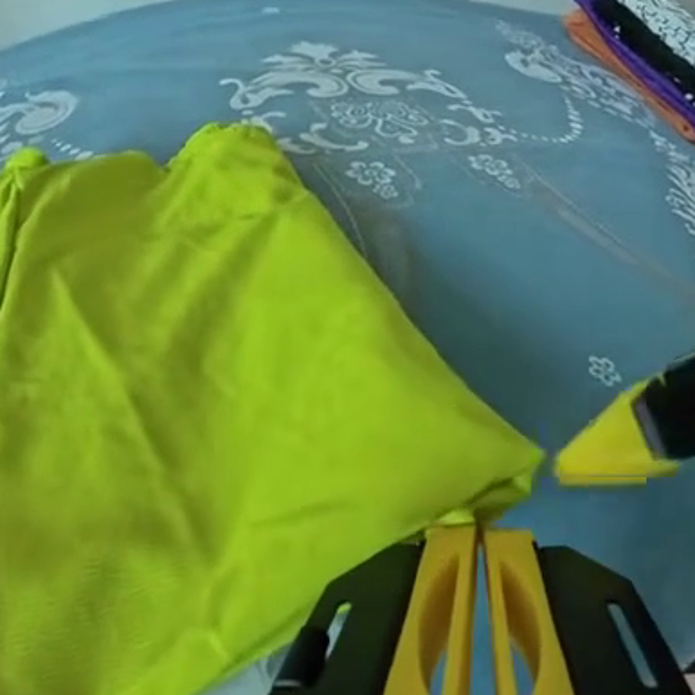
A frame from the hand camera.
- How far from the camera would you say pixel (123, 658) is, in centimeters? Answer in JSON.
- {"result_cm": 21.8}
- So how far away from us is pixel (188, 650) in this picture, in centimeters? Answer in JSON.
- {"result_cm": 22.4}
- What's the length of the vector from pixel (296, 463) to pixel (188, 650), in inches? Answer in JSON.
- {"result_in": 4.5}
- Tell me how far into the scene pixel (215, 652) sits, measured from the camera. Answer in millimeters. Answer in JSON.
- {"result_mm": 224}
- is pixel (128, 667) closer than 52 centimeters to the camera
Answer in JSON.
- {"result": true}
